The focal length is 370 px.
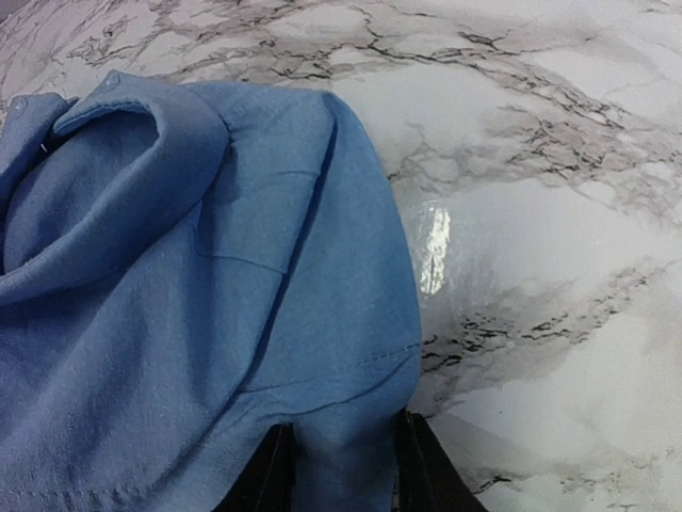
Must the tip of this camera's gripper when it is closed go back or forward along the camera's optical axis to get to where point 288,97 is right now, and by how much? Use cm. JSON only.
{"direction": "forward", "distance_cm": 1.9}

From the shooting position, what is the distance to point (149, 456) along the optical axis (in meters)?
0.077

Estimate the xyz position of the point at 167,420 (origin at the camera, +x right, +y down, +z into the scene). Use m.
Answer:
(-0.042, 0.043, 0.081)

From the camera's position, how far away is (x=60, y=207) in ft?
0.405

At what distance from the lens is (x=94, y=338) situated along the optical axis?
0.082 m

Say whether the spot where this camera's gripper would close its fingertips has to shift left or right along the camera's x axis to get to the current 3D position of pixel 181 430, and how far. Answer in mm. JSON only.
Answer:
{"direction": "left", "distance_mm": 39}

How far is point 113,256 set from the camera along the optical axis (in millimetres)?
95

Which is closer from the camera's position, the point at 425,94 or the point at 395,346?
the point at 395,346

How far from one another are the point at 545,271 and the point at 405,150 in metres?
0.059

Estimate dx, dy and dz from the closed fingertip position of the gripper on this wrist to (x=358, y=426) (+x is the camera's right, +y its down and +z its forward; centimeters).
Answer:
(0.6, -0.7, -0.6)

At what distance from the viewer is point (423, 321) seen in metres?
0.104

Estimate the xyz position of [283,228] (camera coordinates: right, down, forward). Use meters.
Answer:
(-0.014, -0.007, 0.104)

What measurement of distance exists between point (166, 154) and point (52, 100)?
11.5 centimetres

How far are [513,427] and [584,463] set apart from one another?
0.097ft

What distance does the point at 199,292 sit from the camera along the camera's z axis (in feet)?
0.326

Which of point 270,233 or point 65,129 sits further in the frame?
point 65,129

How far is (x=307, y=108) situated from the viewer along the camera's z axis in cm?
10.8

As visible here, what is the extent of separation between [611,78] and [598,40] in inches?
0.81

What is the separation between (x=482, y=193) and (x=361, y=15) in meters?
0.092

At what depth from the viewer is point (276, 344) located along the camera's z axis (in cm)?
9.7

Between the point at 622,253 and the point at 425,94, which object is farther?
the point at 425,94

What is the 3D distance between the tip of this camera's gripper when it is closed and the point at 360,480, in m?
0.014

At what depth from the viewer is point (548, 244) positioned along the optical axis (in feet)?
0.324

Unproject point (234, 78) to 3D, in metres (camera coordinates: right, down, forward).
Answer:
(-0.042, -0.075, 0.142)
